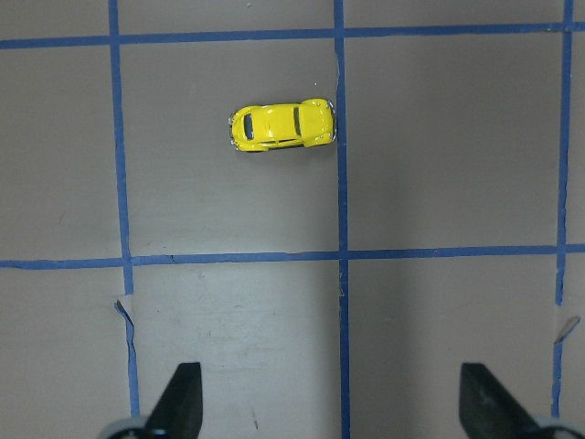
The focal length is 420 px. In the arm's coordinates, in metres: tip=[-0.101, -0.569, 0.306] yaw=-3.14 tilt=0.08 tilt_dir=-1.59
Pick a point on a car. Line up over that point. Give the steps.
Car: pixel (260, 128)
Going straight down, the gripper lands at: (308, 263)
Offset right in the picture ≈ -0.046 m
Offset up in the picture ≈ 0.142 m
Picture right, in the arm's axes = (cos(yaw), sin(yaw)) = (cos(-3.14), sin(-3.14)) = (-1.000, -0.002)
Picture up, in the arm's axes = (-sin(yaw), cos(yaw)) = (0.002, -1.000)
Move = offset right × picture right + offset up × picture up = -0.046 × (-1.000, -0.002) + 0.142 × (0.002, -1.000) = (0.046, -0.142) m
New position = tip + move = (-0.101, -0.569) + (0.046, -0.142) = (-0.055, -0.711) m
Length of the move = √(0.046² + (-0.142)²) = 0.149 m
Already lined up (within 0.02 m)? 0.149 ≥ 0.02, so no
